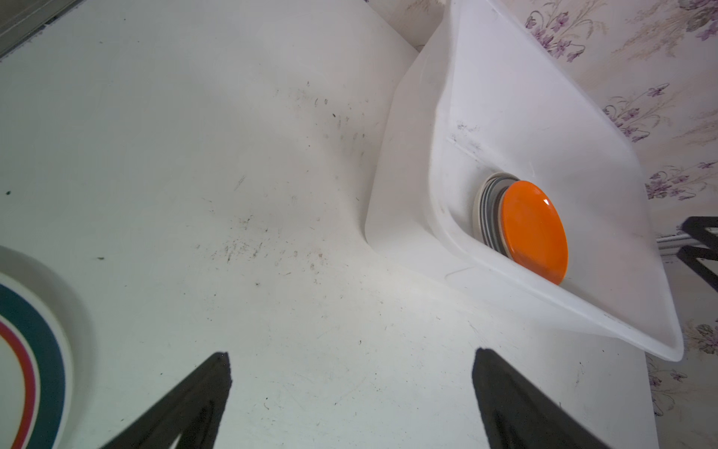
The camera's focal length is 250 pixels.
How far should you strafe to line up with the orange plate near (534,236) (metres)? Answer in JSON. Count right as positive. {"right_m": 0.278}
Distance the end effector must still advance to come level with the orange plate (metres)? Answer in JSON. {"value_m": 0.274}
